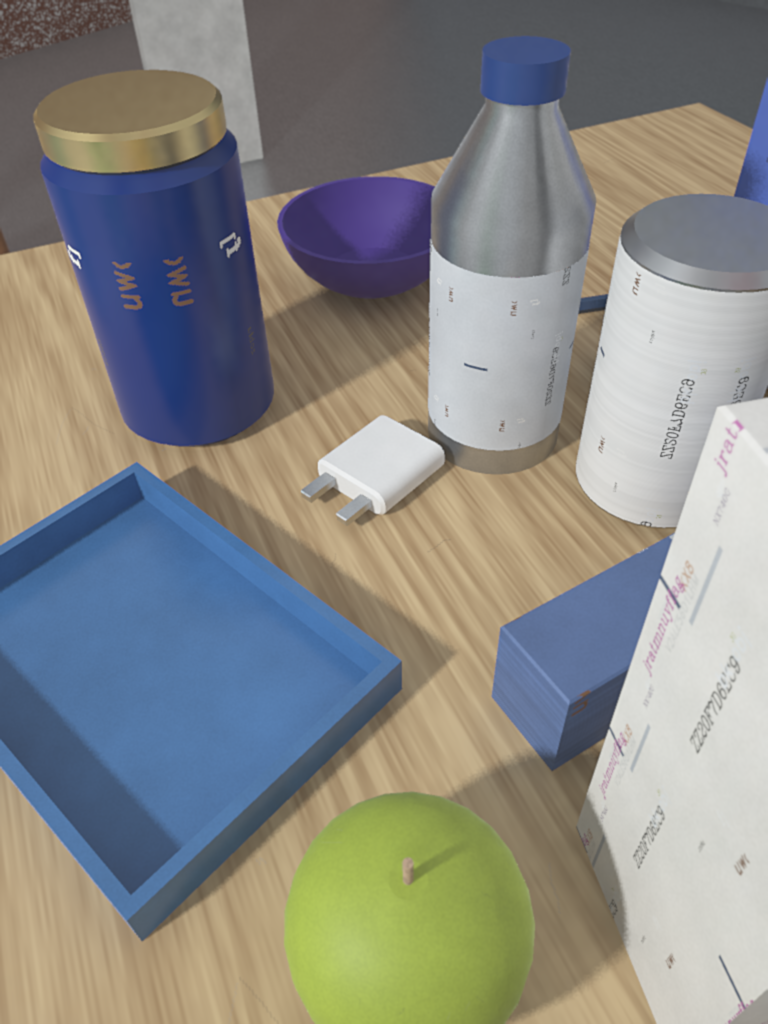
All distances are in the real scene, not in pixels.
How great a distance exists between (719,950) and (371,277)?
362 millimetres

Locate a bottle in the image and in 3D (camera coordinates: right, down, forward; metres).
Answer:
(508,266), at (0.046, -0.092, 0.305)

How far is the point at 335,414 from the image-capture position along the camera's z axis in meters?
0.414

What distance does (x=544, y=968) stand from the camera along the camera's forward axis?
0.235m

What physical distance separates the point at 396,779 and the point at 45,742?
0.124m

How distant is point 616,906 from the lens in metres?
0.239

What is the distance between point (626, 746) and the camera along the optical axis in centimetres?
20.9

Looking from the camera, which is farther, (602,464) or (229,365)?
(229,365)

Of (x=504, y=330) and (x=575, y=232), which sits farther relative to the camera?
(x=504, y=330)

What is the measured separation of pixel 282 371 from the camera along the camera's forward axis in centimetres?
44.1

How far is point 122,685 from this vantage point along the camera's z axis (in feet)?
0.991

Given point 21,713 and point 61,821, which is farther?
point 21,713

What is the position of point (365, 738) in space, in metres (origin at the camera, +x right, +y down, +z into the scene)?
(-0.007, 0.080, 0.288)

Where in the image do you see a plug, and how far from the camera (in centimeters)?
(376, 468), 36.5 centimeters

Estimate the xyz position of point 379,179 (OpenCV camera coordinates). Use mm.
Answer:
(-3, -210, 516)

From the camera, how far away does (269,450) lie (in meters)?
0.396

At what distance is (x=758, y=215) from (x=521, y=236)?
8.5 centimetres

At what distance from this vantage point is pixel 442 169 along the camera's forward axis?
61.5 centimetres

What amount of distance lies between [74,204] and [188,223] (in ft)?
0.139
